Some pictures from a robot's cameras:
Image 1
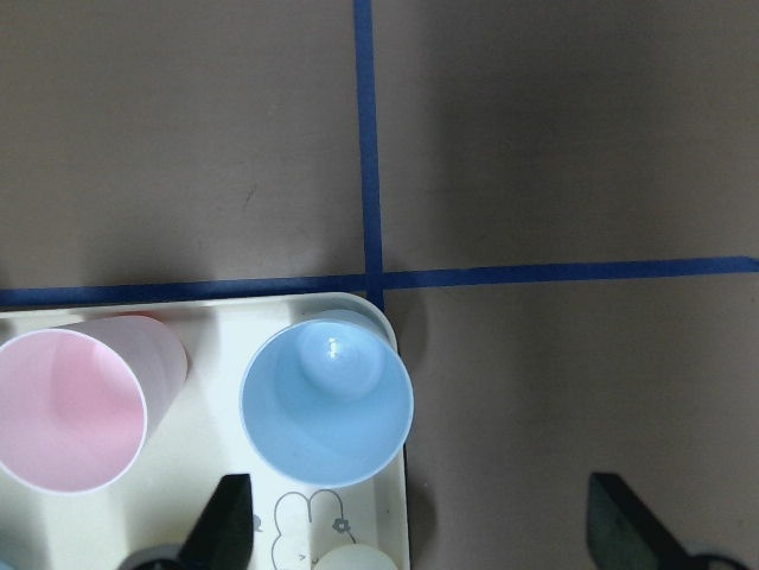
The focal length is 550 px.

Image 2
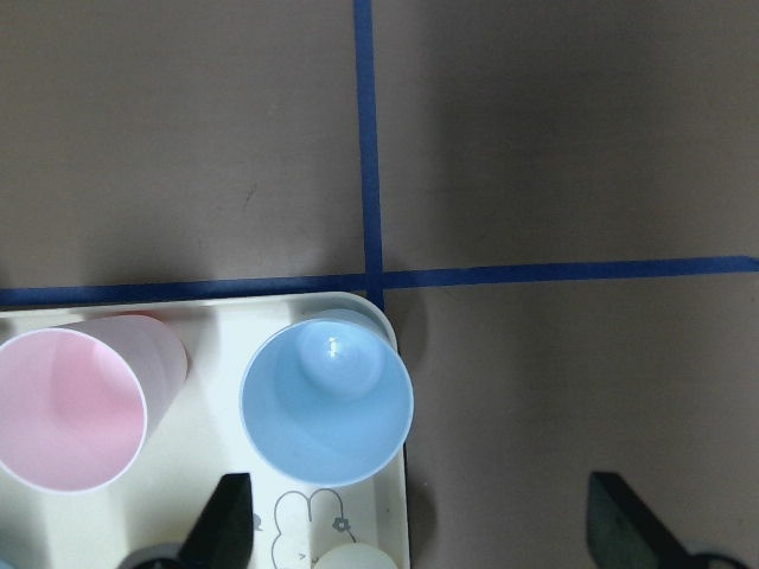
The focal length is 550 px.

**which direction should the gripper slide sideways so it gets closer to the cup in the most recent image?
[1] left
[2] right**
[1]

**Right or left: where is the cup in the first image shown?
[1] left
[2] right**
[1]

